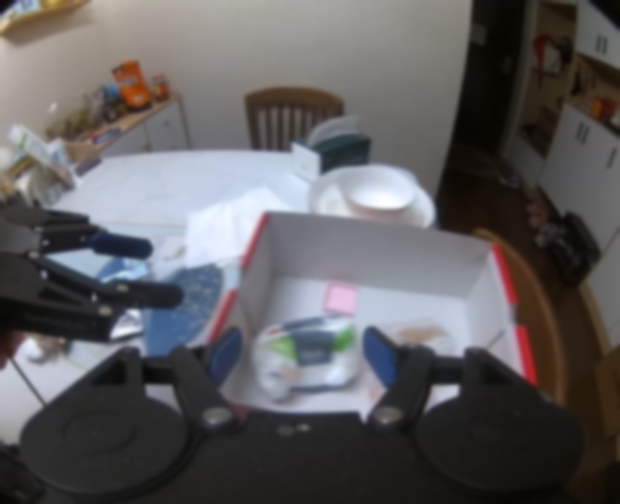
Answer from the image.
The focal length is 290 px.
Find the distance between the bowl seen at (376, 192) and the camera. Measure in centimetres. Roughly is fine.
43 centimeters
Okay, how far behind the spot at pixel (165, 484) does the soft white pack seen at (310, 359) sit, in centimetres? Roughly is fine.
24 centimeters
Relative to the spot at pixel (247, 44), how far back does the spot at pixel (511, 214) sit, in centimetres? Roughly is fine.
83 centimeters
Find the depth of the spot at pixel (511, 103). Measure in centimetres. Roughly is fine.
199 centimeters
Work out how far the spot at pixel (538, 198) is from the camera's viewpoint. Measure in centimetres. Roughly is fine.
184 centimeters
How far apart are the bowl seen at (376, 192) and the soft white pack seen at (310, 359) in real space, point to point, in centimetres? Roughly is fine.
28 centimeters
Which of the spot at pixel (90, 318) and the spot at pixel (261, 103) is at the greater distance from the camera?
The spot at pixel (261, 103)
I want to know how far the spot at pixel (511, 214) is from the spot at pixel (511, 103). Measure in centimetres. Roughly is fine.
133 centimeters
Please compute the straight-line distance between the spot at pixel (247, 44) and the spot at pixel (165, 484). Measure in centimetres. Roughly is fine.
136 centimeters
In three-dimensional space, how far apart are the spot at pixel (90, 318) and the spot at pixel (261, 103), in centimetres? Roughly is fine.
127 centimeters
